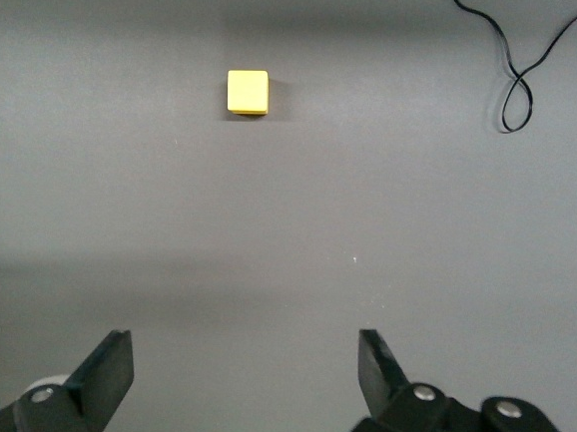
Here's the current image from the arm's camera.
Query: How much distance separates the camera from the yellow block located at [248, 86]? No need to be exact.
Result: 49 cm
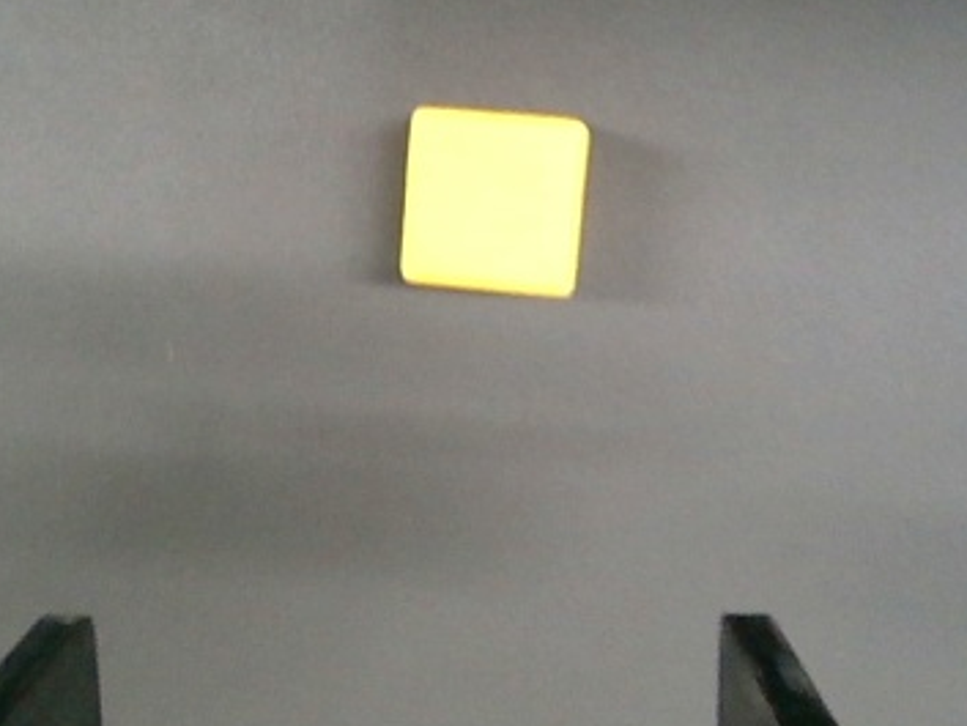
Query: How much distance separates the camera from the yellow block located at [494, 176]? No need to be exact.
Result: 30 cm
